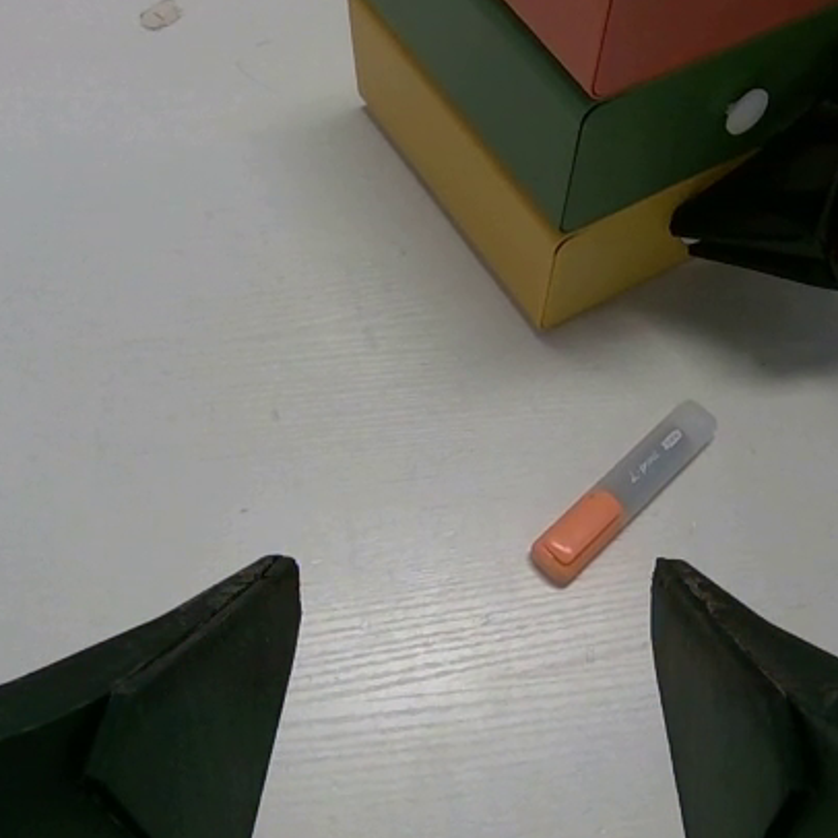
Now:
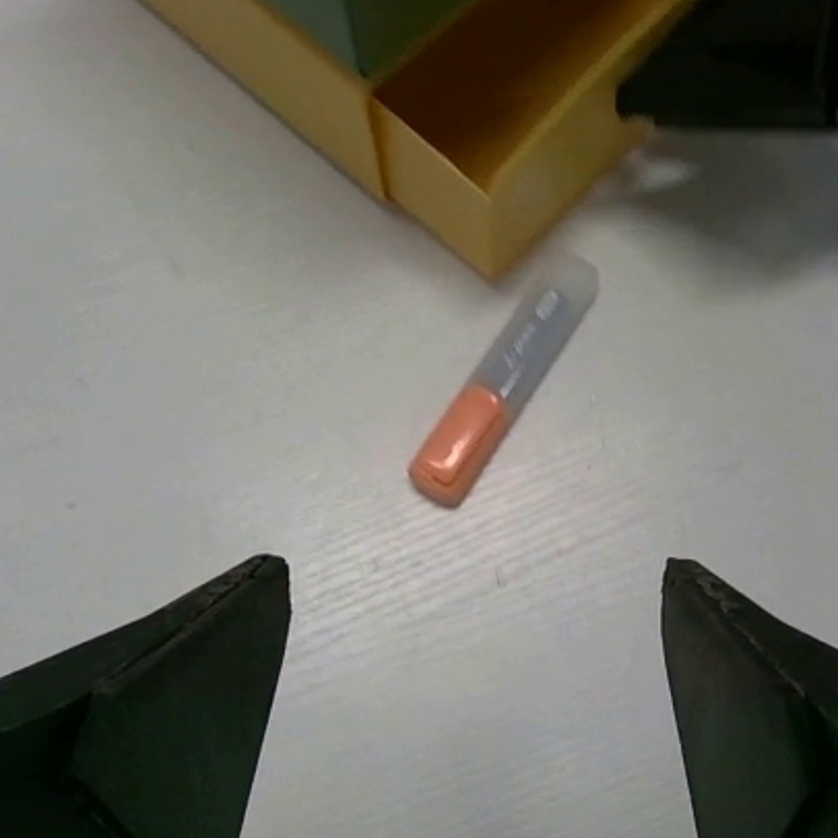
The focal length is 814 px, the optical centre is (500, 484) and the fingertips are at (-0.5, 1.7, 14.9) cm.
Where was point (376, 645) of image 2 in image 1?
[474, 687]
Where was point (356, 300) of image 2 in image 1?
[512, 401]
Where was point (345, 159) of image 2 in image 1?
[519, 291]
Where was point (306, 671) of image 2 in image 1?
[408, 695]
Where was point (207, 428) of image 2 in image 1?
[370, 475]
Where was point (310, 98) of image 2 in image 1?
[514, 239]
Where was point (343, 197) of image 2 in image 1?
[511, 319]
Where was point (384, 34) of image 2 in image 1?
[592, 202]
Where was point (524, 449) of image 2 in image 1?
[630, 552]
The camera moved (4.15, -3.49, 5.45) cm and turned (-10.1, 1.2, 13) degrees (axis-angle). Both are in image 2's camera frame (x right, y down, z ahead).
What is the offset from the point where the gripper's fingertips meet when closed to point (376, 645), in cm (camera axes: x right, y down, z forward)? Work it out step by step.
Match in image 1: (474, 687)
Lens distortion: small
Corrected for the turn = (474, 687) rotated by (10.1, -1.2, -13) degrees = (487, 543)
Disparity in x = 487 − 376 = 111 px
Pixels from centre = 487 − 500 = -13 px
Depth = (focal length × move right − pixels from centre × move ahead) / disparity = (814 × 4.15 − (-13) × 5.45) / 111 = (3378.1 − (-70.85)) / 111 = 3448.95 / 111 = 31.1 cm
Right of the camera = (x − centre x) × depth / focal length = (376 − 500) × 31.1 / 814 = -4.7 cm
Down from the camera = (y − centre y) × depth / focal length = (645 − 484) × 31.1 / 814 = 6.2 cm
From the fingertips = (right, down, depth) − fingertips = (-4.7, 6.2, 31.1) − (-0.5, 1.7, 14.9) = (-4.2, 4.5, 16.2) cm
Would closing now pinch that exact spot? no
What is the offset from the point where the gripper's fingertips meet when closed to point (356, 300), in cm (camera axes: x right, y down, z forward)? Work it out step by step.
Match in image 1: (512, 401)
Lens distortion: small
Corrected for the turn = (512, 401) rotated by (10.1, -1.2, -13) degrees = (459, 254)
Disparity in x = 459 − 356 = 103 px
Pixels from centre = 459 − 500 = -41 px
Depth = (focal length × move right − pixels from centre × move ahead) / disparity = (814 × 4.15 − (-41) × 5.45) / 103 = (3378.1 − (-223.45)) / 103 = 3601.55 / 103 = 35.0 cm
Right of the camera = (x − centre x) × depth / focal length = (356 − 500) × 35.0 / 814 = -6.2 cm
Down from the camera = (y − centre y) × depth / focal length = (300 − 484) × 35.0 / 814 = -7.9 cm
From the fingertips = (right, down, depth) − fingertips = (-6.2, -7.9, 35.0) − (-0.5, 1.7, 14.9) = (-5.7, -9.6, 20.1) cm
Would closing now pinch that exact spot? no
